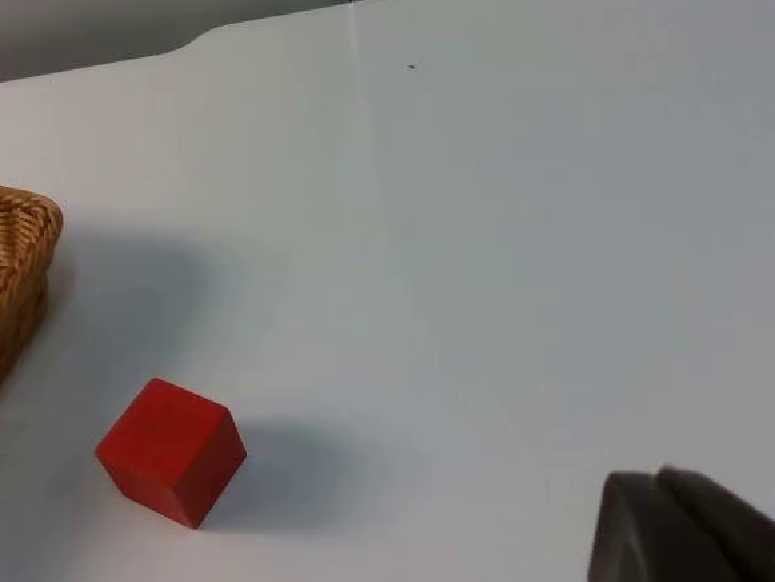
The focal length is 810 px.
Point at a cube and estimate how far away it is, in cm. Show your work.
Pixel: (171, 450)
Edges: (121, 415), (226, 485)
Size in pixels = sqrt((226 - 121)^2 + (485 - 415)^2) = 126 px
Actual size ≈ 6.5 cm
Depth = focal length * actual size / size in pixels = 810 * 6.5 / 126 = 41.8 cm
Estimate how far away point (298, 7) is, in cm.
77.3
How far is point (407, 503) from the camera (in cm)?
41.4
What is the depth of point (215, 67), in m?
0.696
